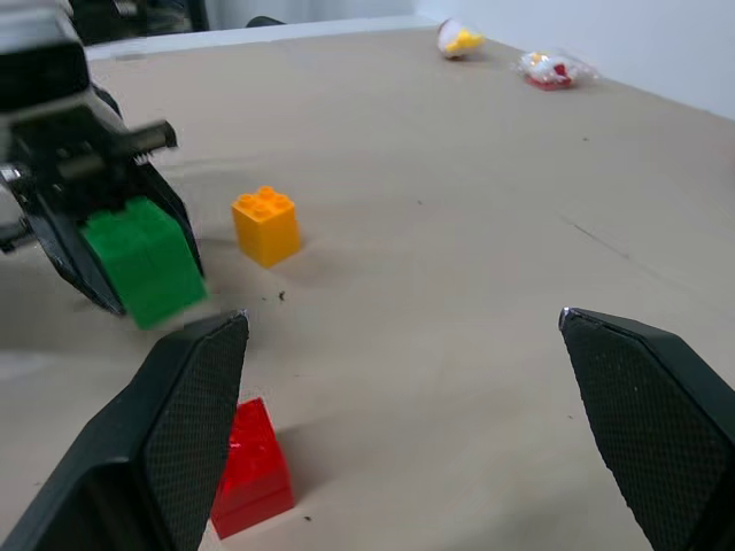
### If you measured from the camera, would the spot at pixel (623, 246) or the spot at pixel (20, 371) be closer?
Looking at the spot at pixel (623, 246) and the spot at pixel (20, 371), what sits nearer the lens is the spot at pixel (20, 371).

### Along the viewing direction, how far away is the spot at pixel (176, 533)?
The spot at pixel (176, 533) is at a depth of 63 mm.

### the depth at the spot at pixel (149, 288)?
In this image, the depth of the spot at pixel (149, 288) is roughly 184 mm.

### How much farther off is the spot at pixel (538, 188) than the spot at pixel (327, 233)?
The depth offset of the spot at pixel (538, 188) relative to the spot at pixel (327, 233) is 59 mm.

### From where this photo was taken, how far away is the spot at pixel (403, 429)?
The camera is separated from the spot at pixel (403, 429) by 203 mm.

